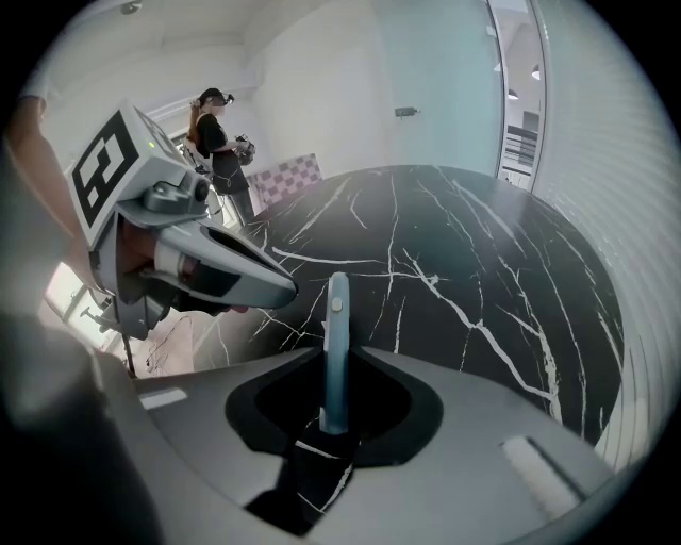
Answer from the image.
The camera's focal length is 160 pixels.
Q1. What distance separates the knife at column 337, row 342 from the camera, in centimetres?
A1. 10.0

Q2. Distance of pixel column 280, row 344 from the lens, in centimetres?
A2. 13.6

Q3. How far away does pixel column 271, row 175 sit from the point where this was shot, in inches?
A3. 46.3

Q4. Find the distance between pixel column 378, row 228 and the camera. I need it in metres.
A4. 0.238

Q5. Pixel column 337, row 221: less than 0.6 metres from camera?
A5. Yes

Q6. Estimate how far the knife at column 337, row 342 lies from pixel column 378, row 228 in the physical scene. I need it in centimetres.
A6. 18.7

